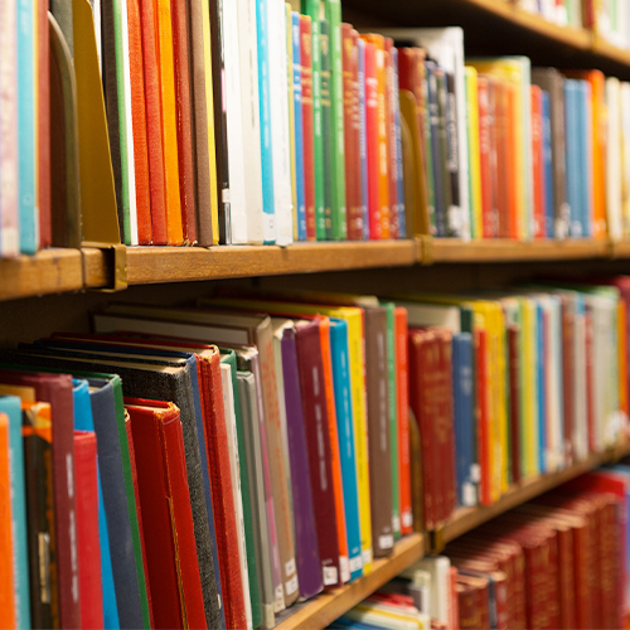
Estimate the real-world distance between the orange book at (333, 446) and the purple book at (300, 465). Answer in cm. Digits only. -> 4.8
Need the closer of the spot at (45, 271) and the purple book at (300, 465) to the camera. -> spot at (45, 271)
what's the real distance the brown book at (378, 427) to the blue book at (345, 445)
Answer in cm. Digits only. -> 5.4
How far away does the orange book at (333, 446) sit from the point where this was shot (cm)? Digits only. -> 100.3
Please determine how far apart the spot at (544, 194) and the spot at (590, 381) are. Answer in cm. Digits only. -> 23.2
